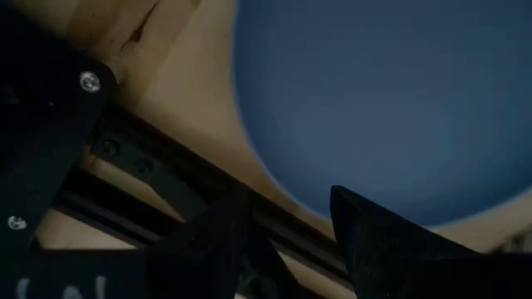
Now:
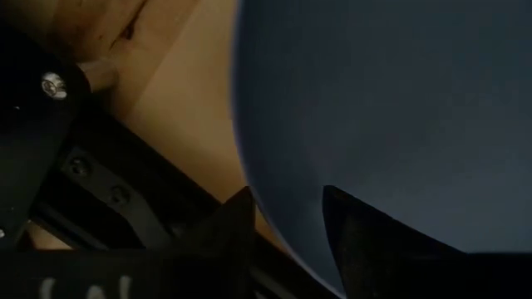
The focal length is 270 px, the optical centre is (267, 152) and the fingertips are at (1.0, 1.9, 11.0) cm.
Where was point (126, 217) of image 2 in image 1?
[151, 184]
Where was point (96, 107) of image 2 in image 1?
[110, 99]
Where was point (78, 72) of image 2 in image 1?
[105, 70]
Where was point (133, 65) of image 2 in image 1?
[140, 63]
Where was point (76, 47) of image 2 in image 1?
[89, 51]
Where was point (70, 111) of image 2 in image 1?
[99, 102]
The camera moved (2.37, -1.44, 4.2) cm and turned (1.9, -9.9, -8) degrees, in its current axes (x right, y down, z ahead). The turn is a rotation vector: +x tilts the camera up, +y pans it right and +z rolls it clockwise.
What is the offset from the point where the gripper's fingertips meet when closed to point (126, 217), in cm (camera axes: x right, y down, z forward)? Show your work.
Match in image 1: (151, 184)
Lens distortion: small
With the camera's turn undone = (151, 184) rotated by (-1.9, 9.9, 8) degrees = (199, 179)
Disparity in x = 199 − 126 = 73 px
Pixels from centre = 199 − 267 = -68 px
Depth = (focal length × move right − pixels from centre × move ahead) / disparity = (270 × 2.37 − (-68) × 4.2) / 73 = (639.9 − (-285.6)) / 73 = 925.5 / 73 = 12.7 cm
Right of the camera = (x − centre x) × depth / focal length = (126 − 267) × 12.7 / 270 = -6.6 cm
Down from the camera = (y − centre y) × depth / focal length = (217 − 152) × 12.7 / 270 = 3.1 cm
From the fingertips = (right, down, depth) − fingertips = (-6.6, 3.1, 12.7) − (1.0, 1.9, 11.0) = (-7.6, 1.2, 1.7) cm
Between the fingers? no
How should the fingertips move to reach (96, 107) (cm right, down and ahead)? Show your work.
Match in image 1: (110, 99)
Lens distortion: small
With the camera's turn undone = (110, 99) rotated by (-1.9, 9.9, 8) degrees = (175, 95)
Disparity in x = 175 − 96 = 79 px
Pixels from centre = 175 − 267 = -92 px
Depth = (focal length × move right − pixels from centre × move ahead) / disparity = (270 × 2.37 − (-92) × 4.2) / 79 = (639.9 − (-386.4)) / 79 = 1026.3 / 79 = 13.0 cm
Right of the camera ≈ -8.4 cm
Down from the camera ≈ -2.2 cm
From the fingertips = (right, down, depth) − fingertips = (-8.4, -2.2, 13.0) − (1.0, 1.9, 11.0) = (-9.4, -4.1, 2.0) cm
Between the fingers? no
